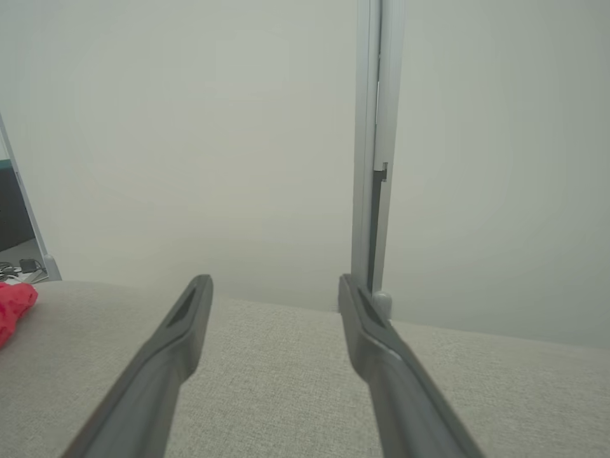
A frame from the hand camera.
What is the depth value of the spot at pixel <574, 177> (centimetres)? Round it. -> About 52 cm from the camera.
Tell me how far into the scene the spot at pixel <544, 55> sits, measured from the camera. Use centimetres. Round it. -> Around 49 cm.
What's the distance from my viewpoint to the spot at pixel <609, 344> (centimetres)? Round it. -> Depth: 58 cm.
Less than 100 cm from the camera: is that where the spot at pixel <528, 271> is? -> Yes.
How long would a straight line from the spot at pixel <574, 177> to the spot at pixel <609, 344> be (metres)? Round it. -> I'd say 0.31 m.
